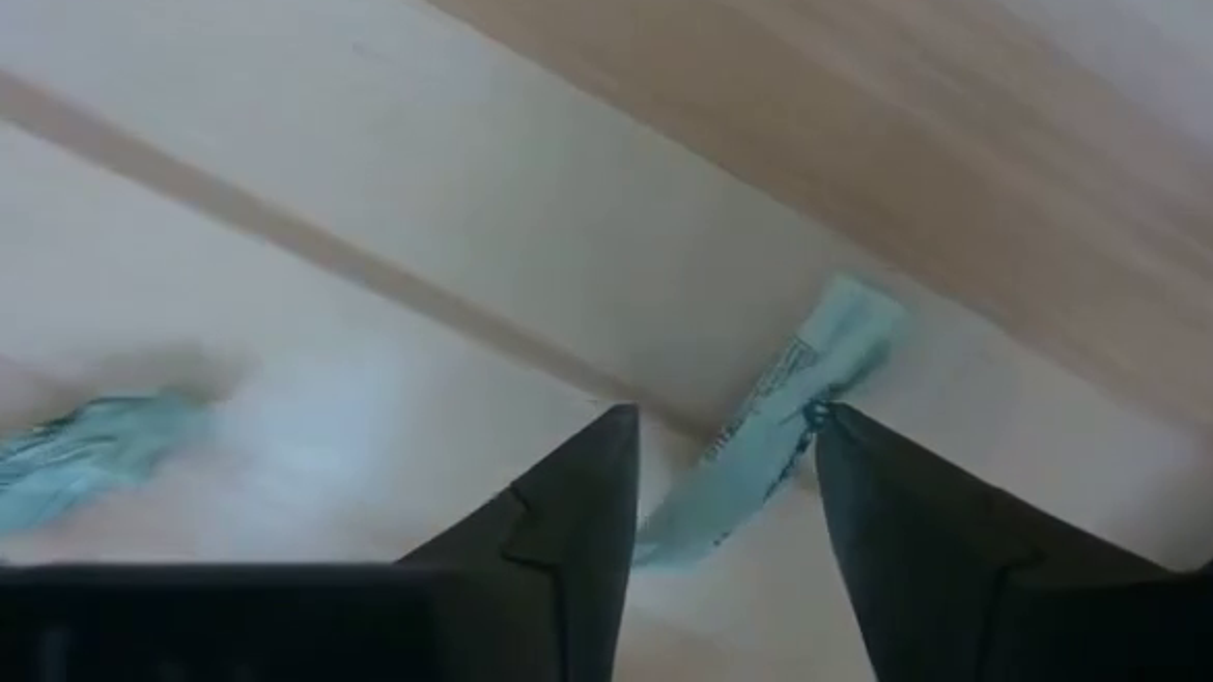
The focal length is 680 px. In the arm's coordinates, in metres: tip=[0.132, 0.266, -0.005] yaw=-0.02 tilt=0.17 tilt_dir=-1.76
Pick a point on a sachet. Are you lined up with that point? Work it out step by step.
Sachet: pixel (772, 417)
Going straight down, the gripper lands at: (728, 394)
Gap right in the picture ≈ 0.007 m
Gap up in the picture ≈ -0.004 m
Picture right, in the arm's axes = (cos(yaw), sin(yaw)) = (cos(-0.02), sin(-0.02)) = (1.000, -0.020)
Picture up, in the arm's axes = (-sin(yaw), cos(yaw)) = (0.020, 1.000)
Move = gap right × picture right + gap up × picture up = 0.007 × (1.000, -0.020) + (-0.004) × (0.020, 1.000) = (0.007, -0.004) m
New position = tip + move = (0.132, 0.266) + (0.007, -0.004) = (0.139, 0.262) m
Length of the move = √(0.007² + (-0.004)²) = 0.008 m
Lined up (within 0.02 m)? 0.008 < 0.02, so yes
